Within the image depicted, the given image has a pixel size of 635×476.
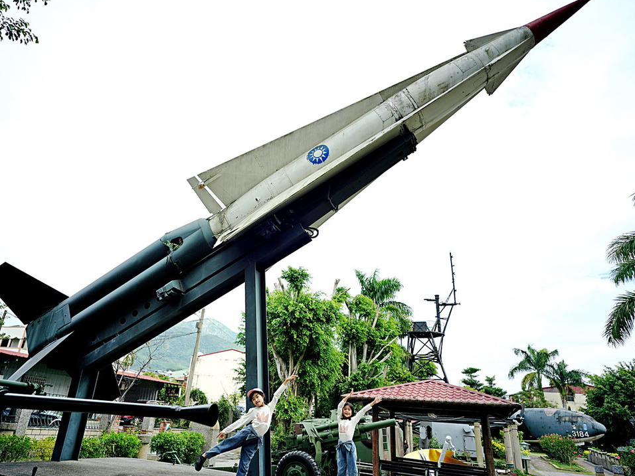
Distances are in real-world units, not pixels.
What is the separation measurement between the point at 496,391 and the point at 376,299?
18.8m

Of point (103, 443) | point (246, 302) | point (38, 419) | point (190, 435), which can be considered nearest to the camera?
point (246, 302)

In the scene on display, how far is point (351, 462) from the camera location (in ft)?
17.0

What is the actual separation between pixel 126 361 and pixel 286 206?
1732 centimetres

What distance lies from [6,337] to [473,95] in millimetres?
35449

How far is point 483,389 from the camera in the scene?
36.8 metres

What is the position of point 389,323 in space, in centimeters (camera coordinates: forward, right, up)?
(2451, 413, -497)

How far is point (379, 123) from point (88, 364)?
19.9 feet

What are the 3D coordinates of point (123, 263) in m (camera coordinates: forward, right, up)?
(6.75, -3.22, -0.43)

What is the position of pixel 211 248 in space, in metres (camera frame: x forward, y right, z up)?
(6.16, -1.59, -0.16)

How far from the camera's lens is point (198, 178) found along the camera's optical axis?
673 centimetres

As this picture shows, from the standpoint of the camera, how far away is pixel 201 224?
6335 mm

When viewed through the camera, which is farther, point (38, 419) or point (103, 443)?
point (38, 419)

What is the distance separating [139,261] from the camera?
665 cm

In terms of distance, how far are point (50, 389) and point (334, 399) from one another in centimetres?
1299

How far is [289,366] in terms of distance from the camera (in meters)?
16.7

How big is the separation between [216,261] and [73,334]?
2.95 metres

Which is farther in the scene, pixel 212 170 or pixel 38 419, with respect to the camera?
pixel 38 419

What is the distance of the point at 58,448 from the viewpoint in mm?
6635

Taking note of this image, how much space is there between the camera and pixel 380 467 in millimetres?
9249

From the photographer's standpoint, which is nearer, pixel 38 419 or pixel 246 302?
pixel 246 302

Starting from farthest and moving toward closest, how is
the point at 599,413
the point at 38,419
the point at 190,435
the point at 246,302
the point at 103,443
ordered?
the point at 599,413 > the point at 38,419 > the point at 190,435 > the point at 103,443 > the point at 246,302

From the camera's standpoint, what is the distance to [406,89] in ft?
20.9
